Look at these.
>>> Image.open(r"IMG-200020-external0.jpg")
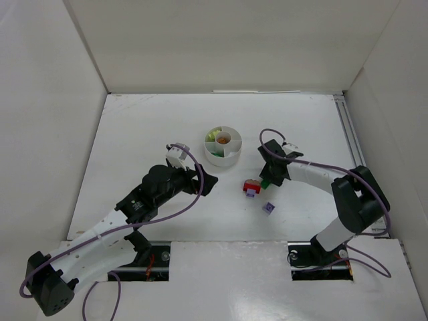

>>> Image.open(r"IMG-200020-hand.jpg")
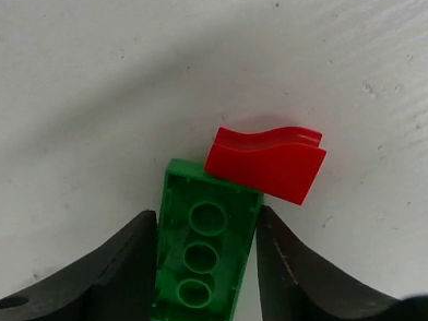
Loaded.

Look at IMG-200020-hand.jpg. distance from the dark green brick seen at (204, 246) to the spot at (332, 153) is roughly 53 millimeters
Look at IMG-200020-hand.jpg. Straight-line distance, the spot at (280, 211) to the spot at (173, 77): 58 millimeters.
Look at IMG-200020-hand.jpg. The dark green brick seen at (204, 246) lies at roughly 150 millimeters from the camera.
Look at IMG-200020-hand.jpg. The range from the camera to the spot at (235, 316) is 170 millimeters.
